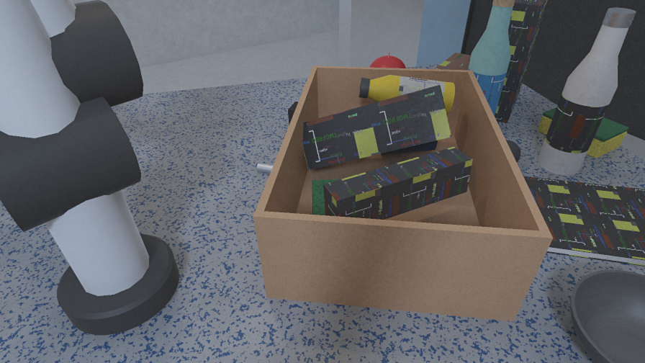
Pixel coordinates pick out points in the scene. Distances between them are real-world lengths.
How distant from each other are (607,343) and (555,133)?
31.3 centimetres

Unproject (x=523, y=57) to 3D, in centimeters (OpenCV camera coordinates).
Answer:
(34.0, -20.9, 65.9)

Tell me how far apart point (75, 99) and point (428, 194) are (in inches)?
14.56

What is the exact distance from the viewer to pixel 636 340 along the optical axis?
0.378 meters

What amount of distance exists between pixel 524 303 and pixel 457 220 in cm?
13.4

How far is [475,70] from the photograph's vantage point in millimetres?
633

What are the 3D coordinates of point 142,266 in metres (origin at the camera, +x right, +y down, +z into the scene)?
(-0.189, 0.090, 0.409)

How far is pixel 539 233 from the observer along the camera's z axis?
1.093ft

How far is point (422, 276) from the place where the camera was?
378 mm

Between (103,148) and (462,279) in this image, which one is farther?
(462,279)

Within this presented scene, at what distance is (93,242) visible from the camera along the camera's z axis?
0.353 m

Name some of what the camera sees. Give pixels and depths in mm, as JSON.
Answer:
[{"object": "box", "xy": [376, 128], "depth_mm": 522}, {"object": "bottle", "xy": [585, 98], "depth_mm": 529}]

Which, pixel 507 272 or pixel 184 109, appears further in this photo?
pixel 184 109

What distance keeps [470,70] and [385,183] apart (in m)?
0.329

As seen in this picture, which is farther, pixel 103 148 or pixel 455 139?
pixel 455 139

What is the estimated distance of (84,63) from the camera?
0.308 meters

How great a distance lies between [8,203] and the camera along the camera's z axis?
28.2 centimetres

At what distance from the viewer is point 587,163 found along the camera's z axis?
0.624 m
